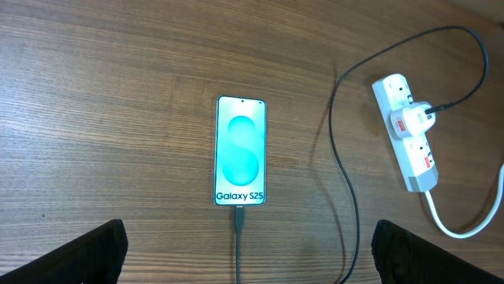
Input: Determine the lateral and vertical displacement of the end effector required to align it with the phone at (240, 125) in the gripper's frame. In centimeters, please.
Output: Left: 1.6 cm, then down: 6.1 cm.
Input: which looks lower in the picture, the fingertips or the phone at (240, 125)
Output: The fingertips.
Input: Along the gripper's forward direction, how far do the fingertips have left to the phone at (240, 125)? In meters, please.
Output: 0.253 m.
